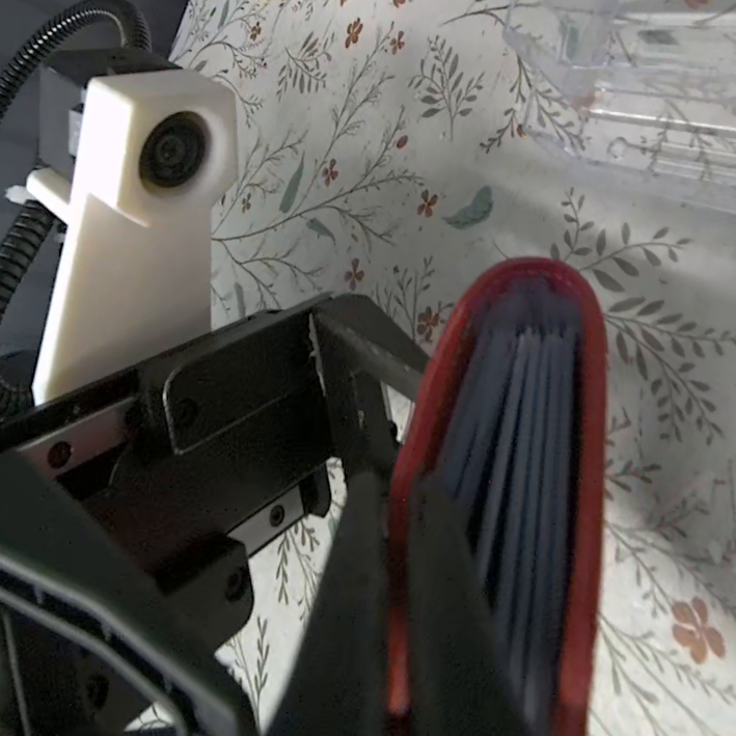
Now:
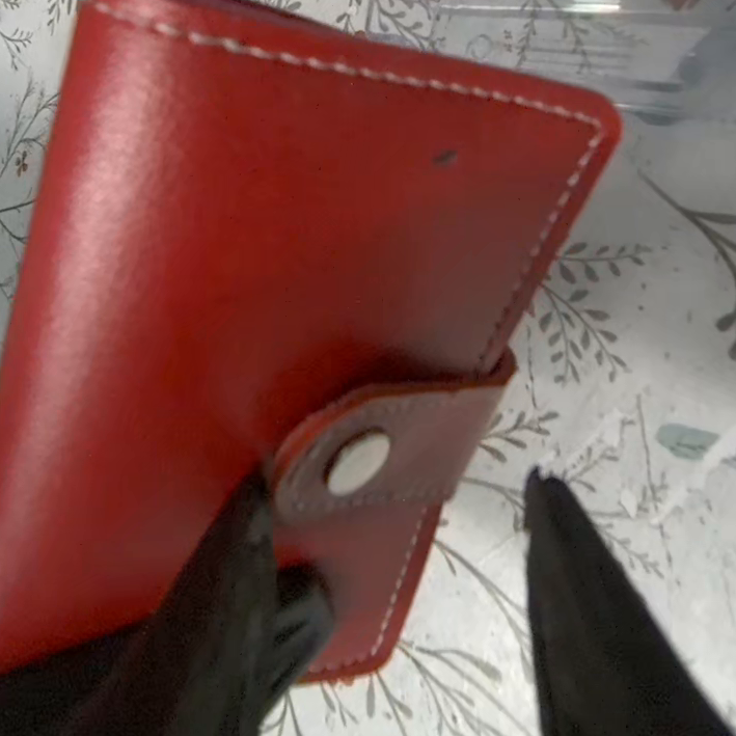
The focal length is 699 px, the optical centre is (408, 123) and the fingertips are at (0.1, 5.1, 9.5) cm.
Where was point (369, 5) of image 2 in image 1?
[531, 104]
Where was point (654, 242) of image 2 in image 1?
out of view
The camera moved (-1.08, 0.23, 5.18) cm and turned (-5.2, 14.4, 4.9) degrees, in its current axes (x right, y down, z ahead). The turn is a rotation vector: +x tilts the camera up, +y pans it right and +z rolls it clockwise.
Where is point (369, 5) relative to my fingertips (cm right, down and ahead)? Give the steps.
Match in image 1: (531, 104)
Lens distortion: small, but non-square pixels can throw off triangulation
Estimated depth ~ 23.6 cm
Right of the camera ~ -1.3 cm
Down from the camera ~ -3.7 cm
Offset = (right, down, depth) - fingertips = (-1.3, -3.7, 23.6) - (0.1, 5.1, 9.5) = (-1.4, -8.8, 14.1) cm
Between the fingers? no
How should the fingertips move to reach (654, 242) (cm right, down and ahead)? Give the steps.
Match in image 1: out of view, so can't triangulate
Estimated depth ~ 16.9 cm
Right of the camera ~ 6.0 cm
Down from the camera ~ 2.7 cm
Offset = (right, down, depth) - fingertips = (6.0, 2.7, 16.9) - (0.1, 5.1, 9.5) = (5.9, -2.4, 7.4) cm
Between the fingers? no
